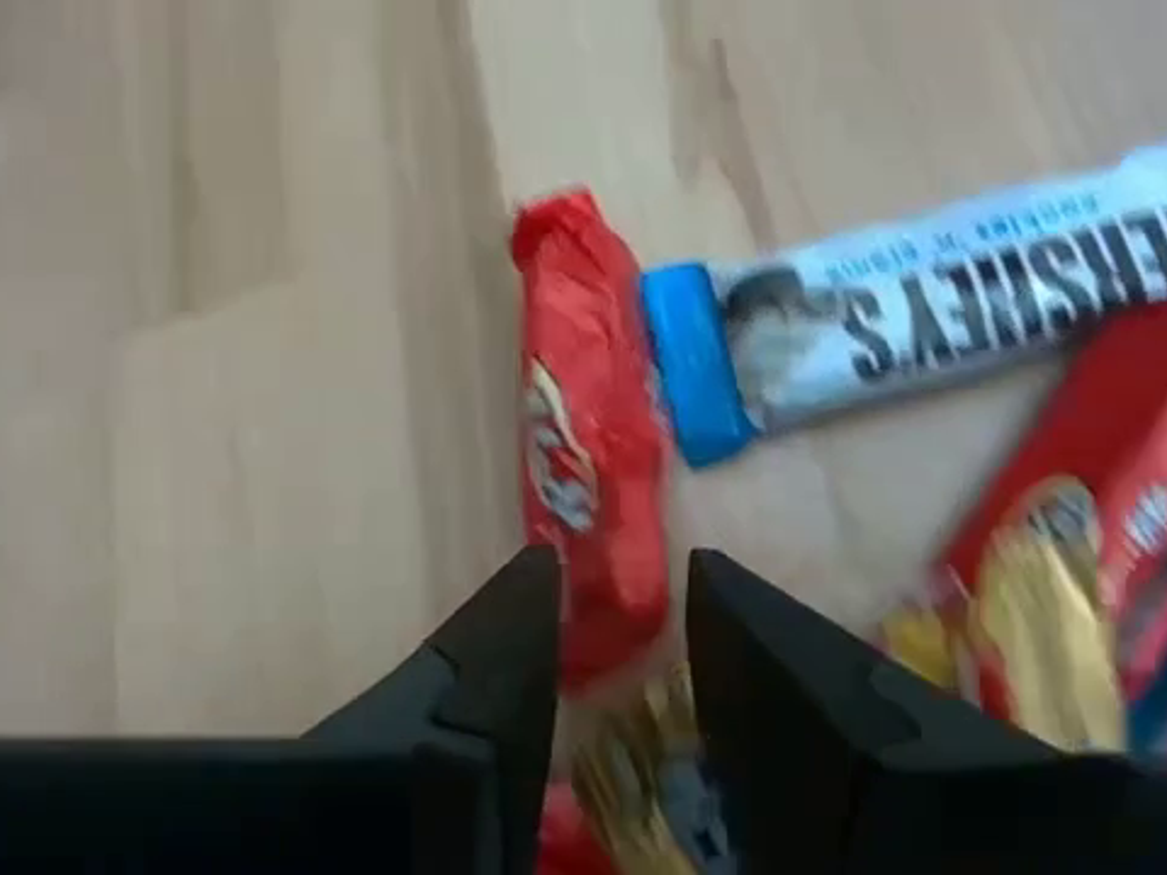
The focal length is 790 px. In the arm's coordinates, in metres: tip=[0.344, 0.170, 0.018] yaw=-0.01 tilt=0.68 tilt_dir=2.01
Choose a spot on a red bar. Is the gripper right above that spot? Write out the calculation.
Red bar: at (589, 487)
Going straight down, the gripper lands at: (634, 576)
Gap right in the picture ≈ -0.006 m
Gap up in the picture ≈ 0.013 m
Picture right, in the arm's axes = (cos(yaw), sin(yaw)) = (cos(-0.01), sin(-0.01)) = (1.000, -0.010)
Picture up, in the arm's axes = (-sin(yaw), cos(yaw)) = (0.010, 1.000)
Move = gap right × picture right + gap up × picture up = -0.006 × (1.000, -0.010) + 0.013 × (0.010, 1.000) = (-0.006, 0.013) m
New position = tip + move = (0.344, 0.170) + (-0.006, 0.013) = (0.338, 0.183) m
Length of the move = √((-0.006)² + 0.013²) = 0.014 m
Lined up (within 0.02 m)? 0.014 < 0.02, so yes
